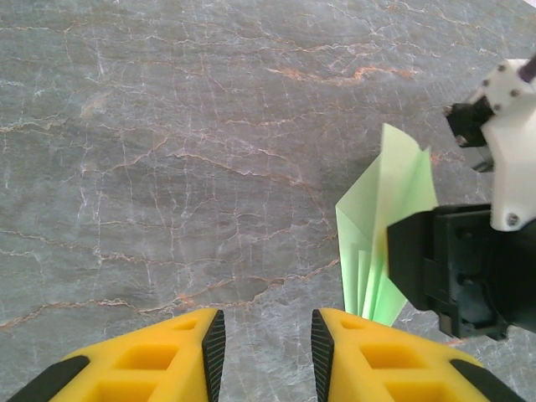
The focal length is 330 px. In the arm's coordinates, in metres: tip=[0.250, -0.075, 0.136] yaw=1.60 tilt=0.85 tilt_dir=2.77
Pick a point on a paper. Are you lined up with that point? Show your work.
Paper: pixel (394, 190)
Spot straight below the gripper: (189, 315)
Error right in the picture ≈ 0.165 m
Error up in the picture ≈ 0.098 m
Picture right, in the arm's axes = (cos(yaw), sin(yaw)) = (cos(1.60), sin(1.60)) = (-0.029, 1.000)
Picture up, in the arm's axes = (-sin(yaw), cos(yaw)) = (-1.000, -0.029)
Move = error right × picture right + error up × picture up = 0.165 × (-0.029, 1.000) + 0.098 × (-1.000, -0.029) = (-0.103, 0.162) m
Goal = tip + move = (0.250, -0.075) + (-0.103, 0.162) = (0.147, 0.087) m
Length of the move = √((-0.103)² + 0.162²) = 0.192 m
Lined up (within 0.02 m)? 0.192 ≥ 0.02, so no
